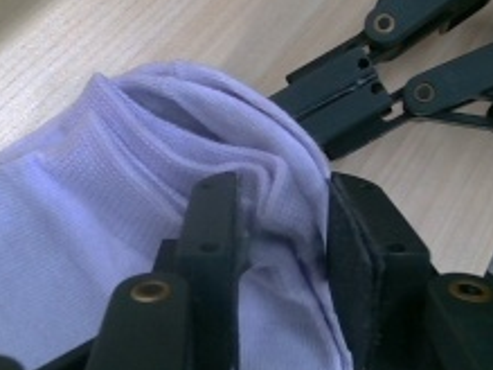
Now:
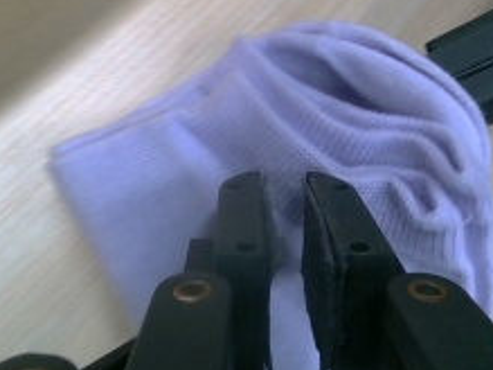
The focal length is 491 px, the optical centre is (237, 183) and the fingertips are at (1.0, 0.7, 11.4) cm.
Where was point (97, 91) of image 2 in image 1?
out of view
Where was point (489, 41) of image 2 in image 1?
[337, 75]
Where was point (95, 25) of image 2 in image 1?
out of view
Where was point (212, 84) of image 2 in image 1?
[71, 125]
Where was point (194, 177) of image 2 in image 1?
[52, 219]
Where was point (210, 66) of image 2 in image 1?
[71, 107]
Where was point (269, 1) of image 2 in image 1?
[136, 38]
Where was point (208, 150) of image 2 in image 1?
[67, 193]
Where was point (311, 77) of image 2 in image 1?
[168, 114]
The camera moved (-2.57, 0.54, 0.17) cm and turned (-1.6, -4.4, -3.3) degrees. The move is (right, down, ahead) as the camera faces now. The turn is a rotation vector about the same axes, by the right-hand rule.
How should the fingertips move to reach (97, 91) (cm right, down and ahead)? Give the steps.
In image 1: out of view, so can't triangulate
Estimated depth ≈ 12.5 cm
Right of the camera = (x − centre x) × depth ÷ focal length = (97 − 237) × 12.5 ÷ 491 = -3.6 cm
Down from the camera = (y − centre y) × depth ÷ focal length = (91 − 183) × 12.5 ÷ 491 = -2.3 cm
From the fingertips = (right, down, depth) − fingertips = (-3.6, -2.3, 12.5) − (1.0, 0.7, 11.4) = (-4.6, -3.0, 1.1) cm
Would closing now pinch that exact spot? no
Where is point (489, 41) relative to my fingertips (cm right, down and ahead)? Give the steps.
In image 1: (337, 75)
Lens distortion: small
Corrected for the turn = (337, 75) rotated by (1.6, 4.4, 3.3) degrees = (384, 65)
Parallax in x = 384 − 489 = -105 px
Pixels from centre = 384 − 237 = 147 px
Depth = (focal length × move right − pixels from centre × move ahead) ÷ parallax = (491 × (-2.57) − 147 × 0.17) ÷ (-105) = (-1261.87 − 24.99) ÷ (-105) = -1286.86 ÷ (-105) = 12.3 cm
Right of the camera = (x − centre x) × depth ÷ focal length = (489 − 237) × 12.3 ÷ 491 = 6.3 cm
Down from the camera = (y − centre y) × depth ÷ focal length = (41 − 183) × 12.3 ÷ 491 = -3.6 cm
From the fingertips = (right, down, depth) − fingertips = (6.3, -3.6, 12.3) − (1.0, 0.7, 11.4) = (5.3, -4.3, 0.9) cm
Would closing now pinch that exact spot? no
